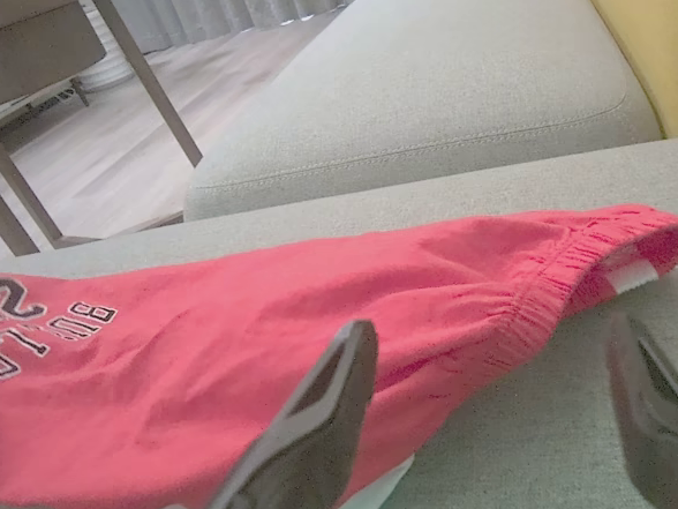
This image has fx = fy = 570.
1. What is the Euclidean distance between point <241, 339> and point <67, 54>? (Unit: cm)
114.1 cm
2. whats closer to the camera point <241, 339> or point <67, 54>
point <241, 339>
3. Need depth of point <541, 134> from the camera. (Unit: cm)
55.8 cm
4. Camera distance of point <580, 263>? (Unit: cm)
19.8 cm
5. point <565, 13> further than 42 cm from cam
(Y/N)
Y
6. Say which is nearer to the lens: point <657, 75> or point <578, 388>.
point <578, 388>
